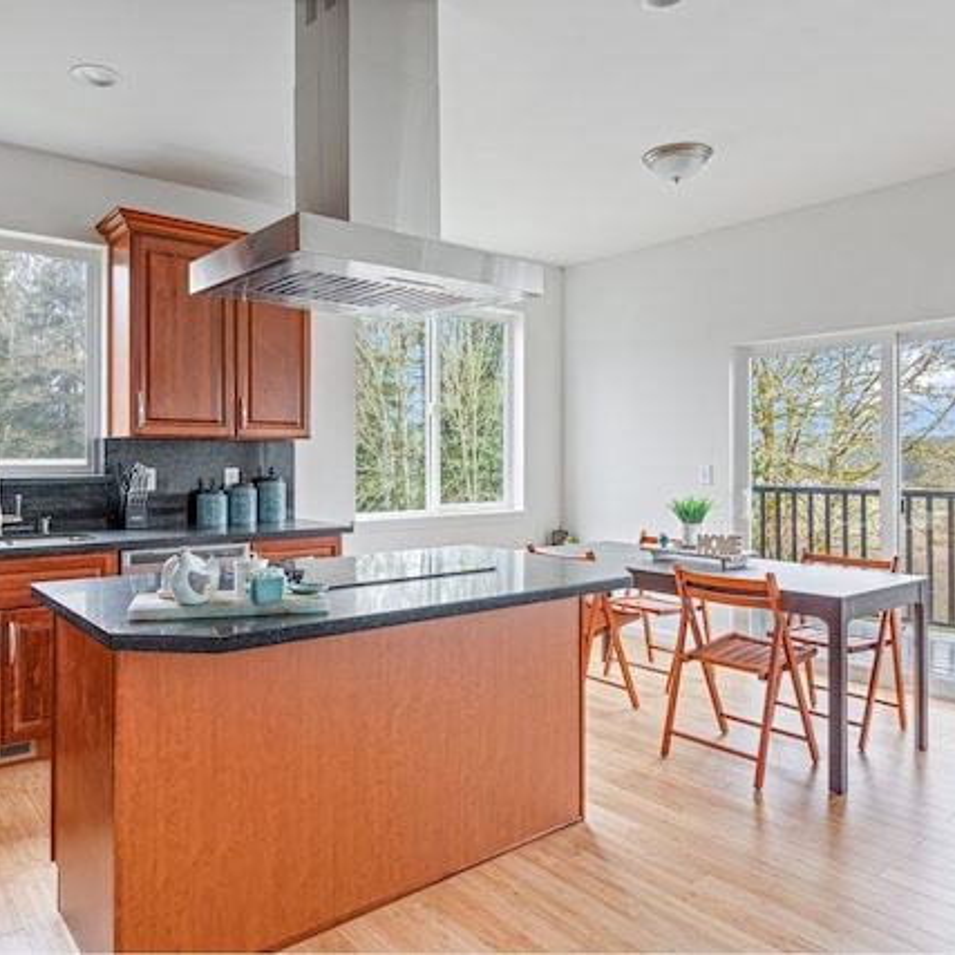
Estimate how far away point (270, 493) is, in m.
4.352
